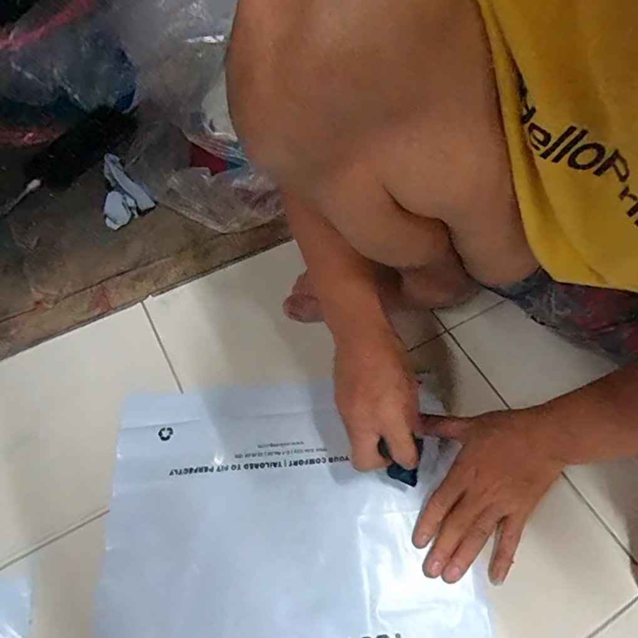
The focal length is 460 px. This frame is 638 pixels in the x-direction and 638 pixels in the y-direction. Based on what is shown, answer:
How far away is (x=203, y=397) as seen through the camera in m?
0.488

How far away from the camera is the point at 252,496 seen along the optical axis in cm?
44.1

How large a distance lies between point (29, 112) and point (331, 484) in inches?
28.88

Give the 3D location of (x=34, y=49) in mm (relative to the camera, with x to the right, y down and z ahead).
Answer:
(-393, -372, 630)

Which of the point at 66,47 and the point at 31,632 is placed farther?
the point at 66,47

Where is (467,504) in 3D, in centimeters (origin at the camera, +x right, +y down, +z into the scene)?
(13.6, 17.0, 41.9)

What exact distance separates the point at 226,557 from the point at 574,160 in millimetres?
407

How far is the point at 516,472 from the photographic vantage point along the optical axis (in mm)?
408

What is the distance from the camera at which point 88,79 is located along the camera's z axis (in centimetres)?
70.0

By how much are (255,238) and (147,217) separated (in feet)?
0.475

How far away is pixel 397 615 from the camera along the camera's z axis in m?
0.394

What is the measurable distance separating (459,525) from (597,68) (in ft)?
1.216

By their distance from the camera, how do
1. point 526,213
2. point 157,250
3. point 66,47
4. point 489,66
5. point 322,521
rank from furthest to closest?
point 66,47 → point 157,250 → point 322,521 → point 526,213 → point 489,66

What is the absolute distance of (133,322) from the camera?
0.540m

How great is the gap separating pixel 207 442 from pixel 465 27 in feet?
1.329

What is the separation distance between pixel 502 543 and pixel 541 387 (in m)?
0.301

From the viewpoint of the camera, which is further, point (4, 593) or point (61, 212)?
point (61, 212)

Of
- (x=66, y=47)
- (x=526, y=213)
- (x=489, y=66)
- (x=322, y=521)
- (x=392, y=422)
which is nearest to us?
(x=489, y=66)

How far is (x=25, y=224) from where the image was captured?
1.949 feet

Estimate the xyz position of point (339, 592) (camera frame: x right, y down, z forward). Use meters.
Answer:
(0.018, 0.241, 0.403)

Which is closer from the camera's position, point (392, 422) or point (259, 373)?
point (392, 422)

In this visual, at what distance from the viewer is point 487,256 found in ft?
1.124

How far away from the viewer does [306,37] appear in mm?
177
